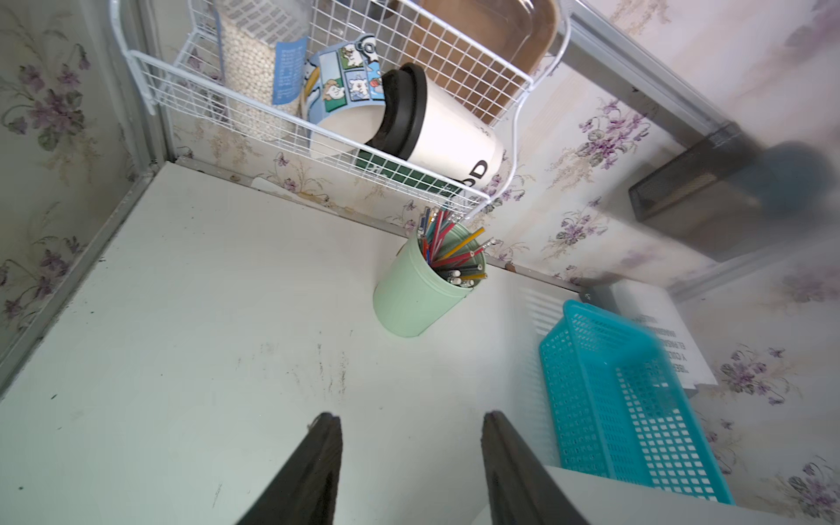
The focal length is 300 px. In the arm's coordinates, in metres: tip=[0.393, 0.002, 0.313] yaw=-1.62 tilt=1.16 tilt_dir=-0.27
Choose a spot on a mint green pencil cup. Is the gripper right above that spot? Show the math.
Mint green pencil cup: at (412, 296)
Spot straight below the gripper: (284, 472)
Offset right in the image ≈ 0.100 m
Offset up in the image ≈ 0.173 m
Image right, in the arm's axes = (cos(yaw), sin(yaw)) = (cos(-1.62), sin(-1.62)) = (-0.049, -0.999)
Image up, in the arm's axes = (-sin(yaw), cos(yaw)) = (0.999, -0.049)
Move = offset right * image right + offset up * image up = 0.100 * (-0.049, -0.999) + 0.173 * (0.999, -0.049) = (0.168, -0.108) m
New position = tip + move = (0.393, 0.002) + (0.168, -0.108) = (0.561, -0.106) m
Length of the move = sqrt(0.168^2 + (-0.108)^2) = 0.200 m
Lined up (within 0.02 m)? 0.200 >= 0.02, so no
